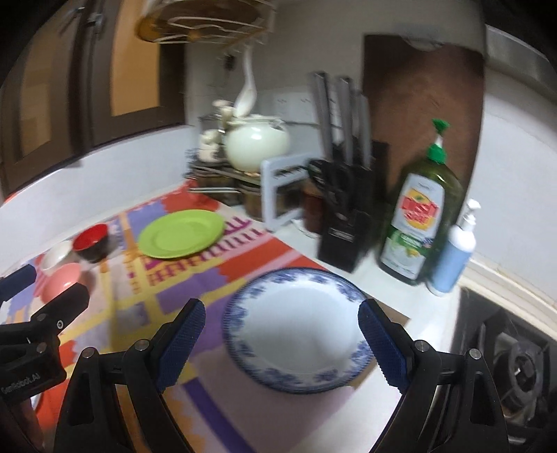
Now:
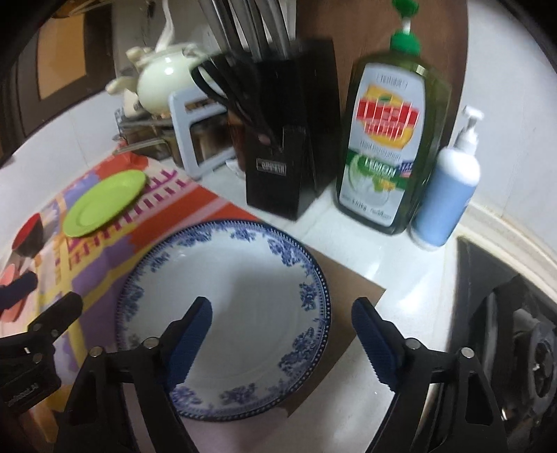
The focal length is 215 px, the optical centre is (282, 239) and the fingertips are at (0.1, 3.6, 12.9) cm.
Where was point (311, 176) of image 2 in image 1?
[364, 243]
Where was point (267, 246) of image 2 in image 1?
[336, 288]
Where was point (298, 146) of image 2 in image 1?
[361, 224]
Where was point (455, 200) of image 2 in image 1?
[457, 262]
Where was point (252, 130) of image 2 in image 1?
[334, 209]
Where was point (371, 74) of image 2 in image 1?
[411, 180]
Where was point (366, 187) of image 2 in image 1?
[401, 253]
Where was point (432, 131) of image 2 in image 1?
[446, 216]
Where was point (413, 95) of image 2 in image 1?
[436, 197]
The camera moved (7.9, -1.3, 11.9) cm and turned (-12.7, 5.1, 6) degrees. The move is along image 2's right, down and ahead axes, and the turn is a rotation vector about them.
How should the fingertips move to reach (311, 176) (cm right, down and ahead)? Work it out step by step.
Match in image 1: (364, 243)
Lens distortion: too large to triangulate
Estimated depth: about 25.9 cm
Right of the camera: about 3.7 cm
Down from the camera: about -7.8 cm
Offset = (right, down, depth) - fingertips = (3.7, -7.8, 25.9) - (0.1, 3.6, 12.9) = (3.6, -11.4, 13.0) cm
Would the fingertips close on that exact spot? no
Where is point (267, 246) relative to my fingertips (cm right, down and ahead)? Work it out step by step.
Match in image 1: (336, 288)
Lens distortion: too large to triangulate
Estimated depth: about 23.6 cm
Right of the camera = (x - centre x) * depth / focal length = (267 - 282) * 23.6 / 215 = -1.6 cm
Down from the camera = (y - centre y) * depth / focal length = (246 - 239) * 23.6 / 215 = 0.8 cm
Offset = (right, down, depth) - fingertips = (-1.6, 0.8, 23.6) - (0.1, 3.6, 12.9) = (-1.7, -2.8, 10.7) cm
Would the fingertips close on that exact spot? no
